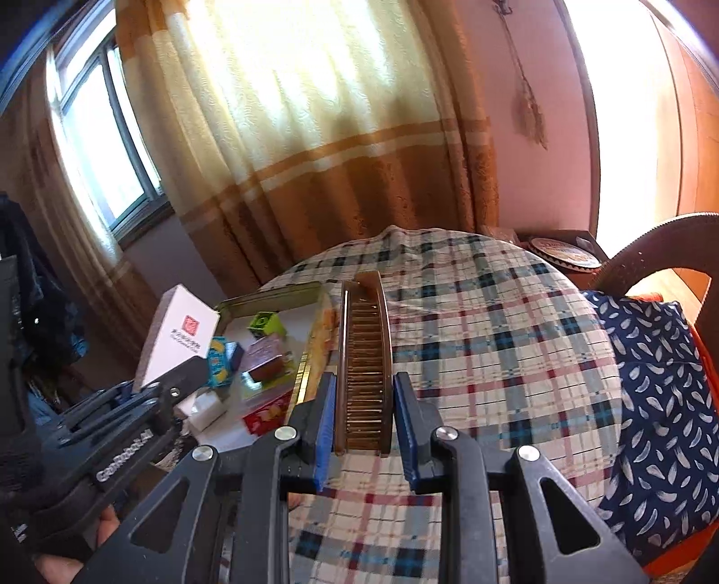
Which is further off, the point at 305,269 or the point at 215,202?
the point at 215,202
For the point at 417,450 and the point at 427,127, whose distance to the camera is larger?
the point at 427,127
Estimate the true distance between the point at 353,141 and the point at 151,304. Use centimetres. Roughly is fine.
118 cm
